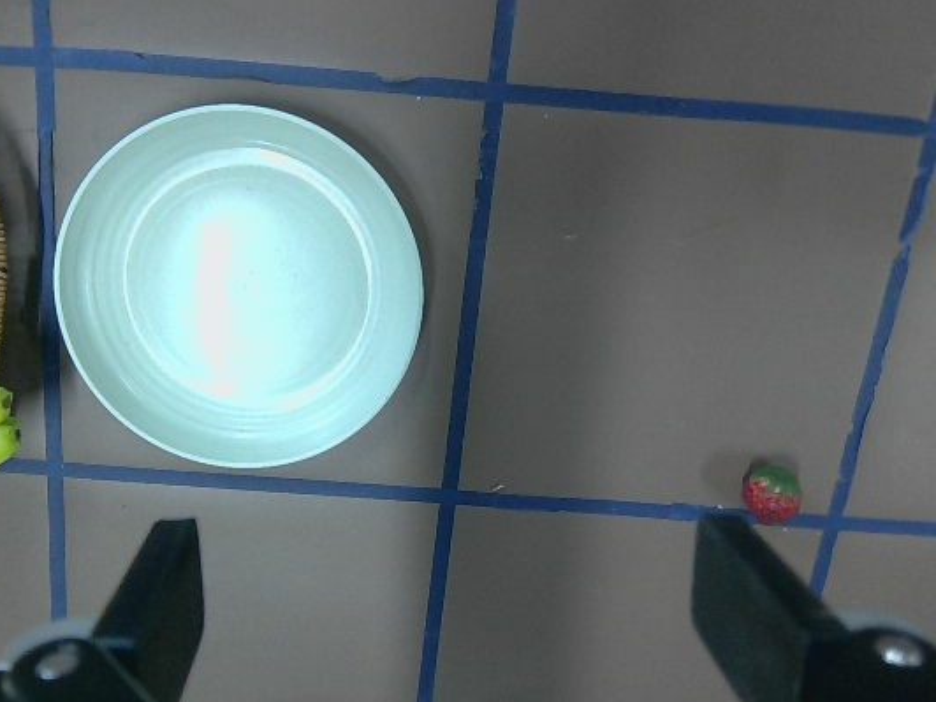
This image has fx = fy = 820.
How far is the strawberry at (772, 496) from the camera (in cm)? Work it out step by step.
Physical span ≈ 3.4 cm
Edges: (772, 465), (772, 523)
Span in the image = 523 − 465 = 58 px
Depth = focal length × physical span ÷ span in the image = 820 × 3.4 ÷ 58 = 48.1 cm
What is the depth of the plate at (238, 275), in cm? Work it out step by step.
Physical span ≈ 19.5 cm
Edges: (55, 285), (421, 285)
Span in the image = 421 − 55 = 366 px
Depth = focal length × physical span ÷ span in the image = 820 × 19.5 ÷ 366 = 43.7 cm
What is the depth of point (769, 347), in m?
0.474
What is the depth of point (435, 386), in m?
0.481
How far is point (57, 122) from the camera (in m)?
0.440
